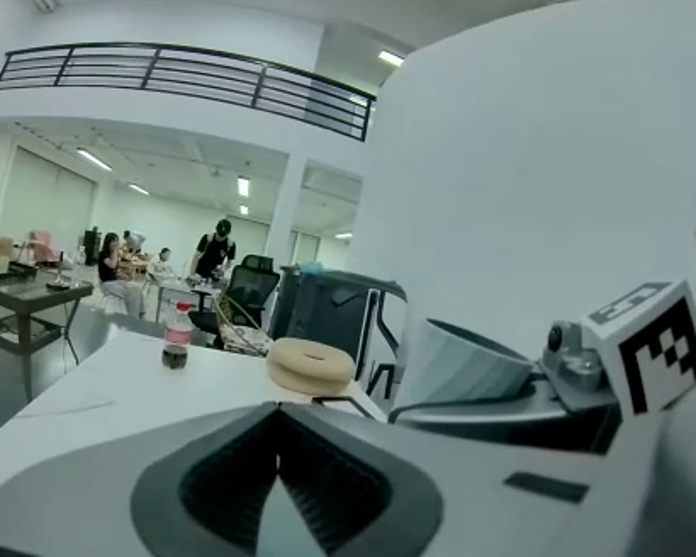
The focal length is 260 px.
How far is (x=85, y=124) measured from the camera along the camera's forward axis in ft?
6.56

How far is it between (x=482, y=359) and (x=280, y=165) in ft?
12.23

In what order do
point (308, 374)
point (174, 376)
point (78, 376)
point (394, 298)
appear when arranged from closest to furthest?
point (78, 376), point (174, 376), point (308, 374), point (394, 298)

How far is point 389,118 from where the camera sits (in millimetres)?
2759

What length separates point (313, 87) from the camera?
297.1 centimetres

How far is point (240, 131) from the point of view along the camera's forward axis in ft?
8.47

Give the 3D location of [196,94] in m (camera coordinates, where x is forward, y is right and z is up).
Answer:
(2.437, -1.772, 2.398)

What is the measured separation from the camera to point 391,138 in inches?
104.34

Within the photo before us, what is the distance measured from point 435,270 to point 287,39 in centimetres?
382.7

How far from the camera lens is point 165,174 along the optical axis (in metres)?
4.01

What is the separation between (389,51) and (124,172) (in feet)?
18.47

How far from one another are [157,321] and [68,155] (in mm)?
4834

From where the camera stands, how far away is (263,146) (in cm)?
269.9

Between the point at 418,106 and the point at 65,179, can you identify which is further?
the point at 65,179

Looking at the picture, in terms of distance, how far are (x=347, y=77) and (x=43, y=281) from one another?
463.3 centimetres

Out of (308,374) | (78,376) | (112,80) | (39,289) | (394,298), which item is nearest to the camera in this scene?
(78,376)

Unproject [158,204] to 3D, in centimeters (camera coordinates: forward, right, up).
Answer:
(453.0, -410.1, 170.5)

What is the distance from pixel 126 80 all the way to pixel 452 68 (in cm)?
383.2

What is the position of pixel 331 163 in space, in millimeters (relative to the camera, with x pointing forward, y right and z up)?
(2983, -150, 1386)

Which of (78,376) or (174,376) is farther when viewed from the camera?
(174,376)

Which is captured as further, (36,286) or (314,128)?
(314,128)

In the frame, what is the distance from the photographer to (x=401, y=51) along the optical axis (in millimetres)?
3482

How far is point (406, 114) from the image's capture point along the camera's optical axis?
2411mm
